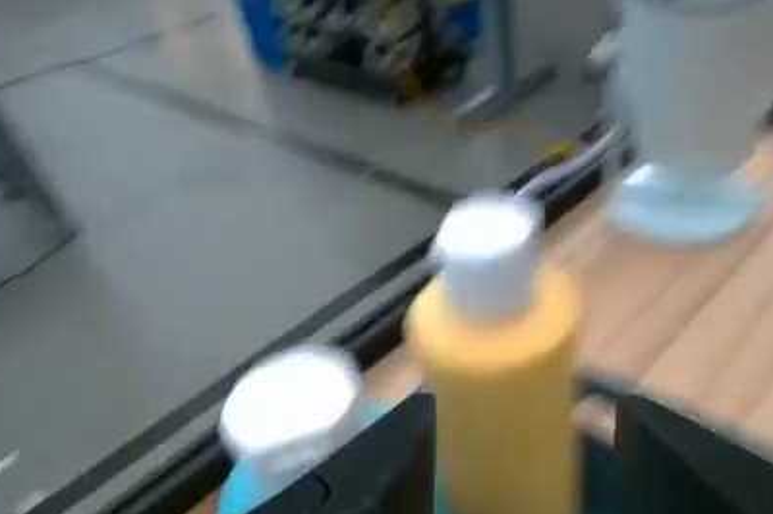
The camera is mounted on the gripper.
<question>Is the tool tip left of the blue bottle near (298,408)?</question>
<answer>no</answer>
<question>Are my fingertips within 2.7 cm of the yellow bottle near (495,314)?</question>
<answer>no</answer>
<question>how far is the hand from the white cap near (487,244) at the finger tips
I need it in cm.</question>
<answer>about 6.1 cm</answer>
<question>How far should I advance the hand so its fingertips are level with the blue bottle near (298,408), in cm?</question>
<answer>about 1.4 cm</answer>
